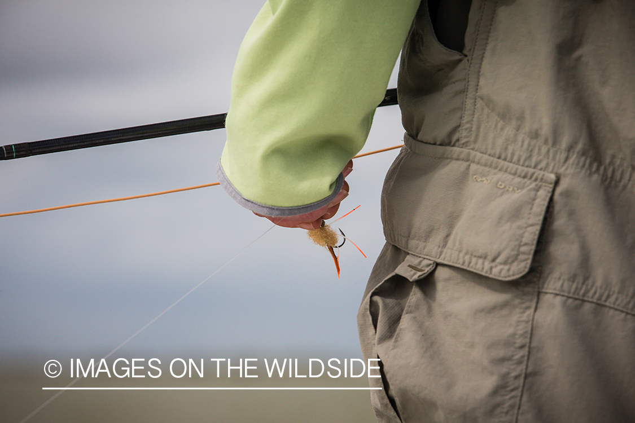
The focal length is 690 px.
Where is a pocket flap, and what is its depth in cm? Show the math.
Location: (465, 208)
Endpoints: (384, 186), (539, 228)
Apparent span = sqrt((539 - 384)^2 + (228 - 186)^2) = 161 px
Actual span: about 15.5 cm
Distance from the camera = focal length * actual span / apparent span = 690 * 15.5 / 161 = 66.4 cm
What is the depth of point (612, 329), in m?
0.607
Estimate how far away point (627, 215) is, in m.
0.618
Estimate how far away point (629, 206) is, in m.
0.619
